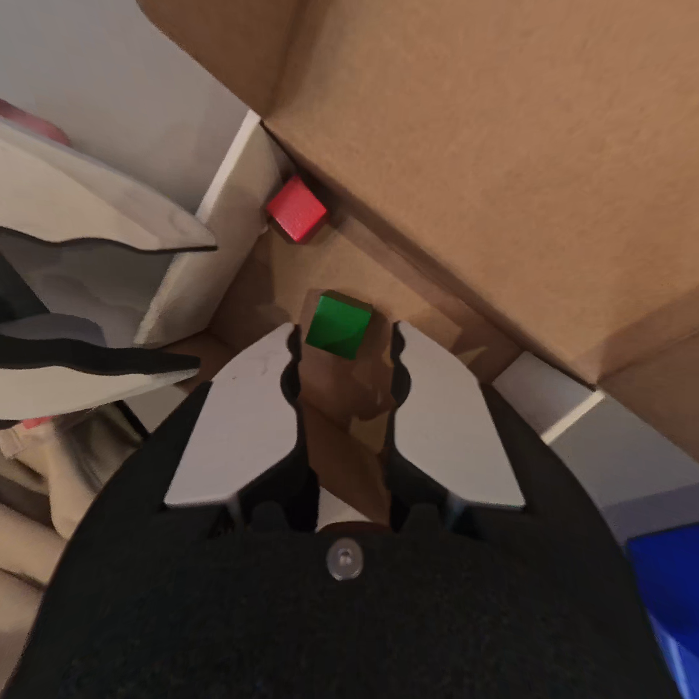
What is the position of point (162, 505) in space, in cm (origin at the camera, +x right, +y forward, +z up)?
(-3.7, 6.0, -3.1)

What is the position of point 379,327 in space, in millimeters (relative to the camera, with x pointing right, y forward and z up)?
(17, 168, 12)

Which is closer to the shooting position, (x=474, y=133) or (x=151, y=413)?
(x=474, y=133)

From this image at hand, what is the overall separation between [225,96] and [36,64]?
0.309 ft

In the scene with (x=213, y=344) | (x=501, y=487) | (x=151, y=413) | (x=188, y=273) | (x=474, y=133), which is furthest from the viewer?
(x=151, y=413)

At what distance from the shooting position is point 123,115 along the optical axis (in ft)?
0.490

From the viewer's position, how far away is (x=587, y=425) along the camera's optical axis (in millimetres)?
172

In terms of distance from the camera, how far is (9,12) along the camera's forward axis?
0.462 feet

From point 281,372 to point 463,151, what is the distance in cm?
8.5

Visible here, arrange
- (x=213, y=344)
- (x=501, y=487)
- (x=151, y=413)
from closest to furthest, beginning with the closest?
(x=501, y=487), (x=213, y=344), (x=151, y=413)

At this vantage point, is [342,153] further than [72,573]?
Yes

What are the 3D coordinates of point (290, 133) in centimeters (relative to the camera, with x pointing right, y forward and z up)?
(-1.9, 9.9, 7.1)

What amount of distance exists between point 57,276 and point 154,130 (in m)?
0.101

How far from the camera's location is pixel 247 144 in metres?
0.101

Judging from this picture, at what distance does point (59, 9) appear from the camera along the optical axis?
13.9cm

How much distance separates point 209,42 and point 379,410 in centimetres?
16.2

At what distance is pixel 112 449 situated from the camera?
0.884 feet

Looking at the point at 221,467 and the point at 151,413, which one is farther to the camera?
the point at 151,413

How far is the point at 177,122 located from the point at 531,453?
20.1cm

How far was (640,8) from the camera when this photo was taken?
65 millimetres

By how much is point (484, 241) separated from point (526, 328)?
0.035 m

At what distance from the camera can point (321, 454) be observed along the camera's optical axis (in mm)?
150

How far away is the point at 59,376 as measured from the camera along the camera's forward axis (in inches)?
3.93
